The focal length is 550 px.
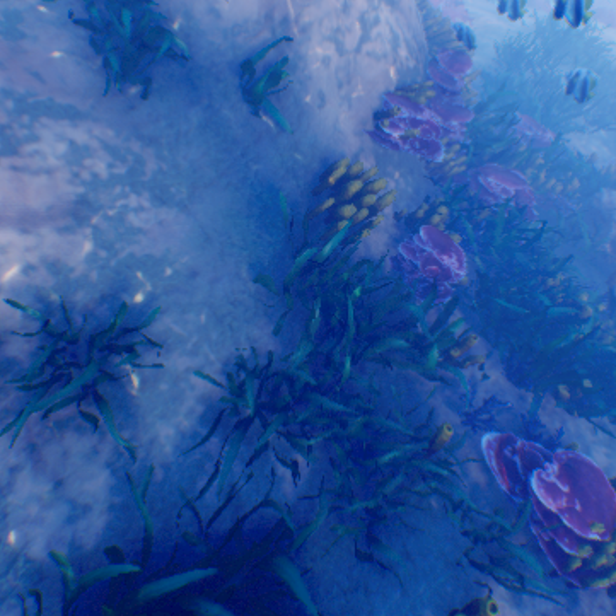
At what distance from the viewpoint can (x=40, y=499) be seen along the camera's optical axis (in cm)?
517

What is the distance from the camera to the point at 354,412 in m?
6.76

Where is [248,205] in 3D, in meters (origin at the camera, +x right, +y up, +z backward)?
(-0.77, 1.39, -7.16)

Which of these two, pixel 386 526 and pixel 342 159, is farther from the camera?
pixel 342 159

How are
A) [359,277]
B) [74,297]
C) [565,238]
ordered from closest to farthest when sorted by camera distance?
[74,297]
[359,277]
[565,238]

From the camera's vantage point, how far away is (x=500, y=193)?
9.44 m

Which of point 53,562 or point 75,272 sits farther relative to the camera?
point 75,272

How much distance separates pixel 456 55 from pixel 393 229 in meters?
3.69

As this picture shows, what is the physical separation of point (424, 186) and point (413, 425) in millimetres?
4472

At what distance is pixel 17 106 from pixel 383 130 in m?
4.97

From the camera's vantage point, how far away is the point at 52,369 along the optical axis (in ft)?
18.3

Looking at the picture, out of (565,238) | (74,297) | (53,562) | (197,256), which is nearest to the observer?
(53,562)

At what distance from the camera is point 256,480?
5929 mm

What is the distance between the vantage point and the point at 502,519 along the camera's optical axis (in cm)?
604

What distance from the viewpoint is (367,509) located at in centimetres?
609

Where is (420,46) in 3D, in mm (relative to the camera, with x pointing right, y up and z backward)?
(2088, 4830, -9465)

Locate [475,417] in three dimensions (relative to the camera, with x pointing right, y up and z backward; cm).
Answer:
(222, -139, -727)

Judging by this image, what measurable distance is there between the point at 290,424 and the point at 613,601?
4.19 m

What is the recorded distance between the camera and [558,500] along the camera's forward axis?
20.2 ft

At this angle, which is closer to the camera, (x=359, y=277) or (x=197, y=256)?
(x=197, y=256)

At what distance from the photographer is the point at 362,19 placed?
26.4 feet

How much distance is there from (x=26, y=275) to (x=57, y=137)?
1598 millimetres

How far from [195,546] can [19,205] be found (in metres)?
3.73
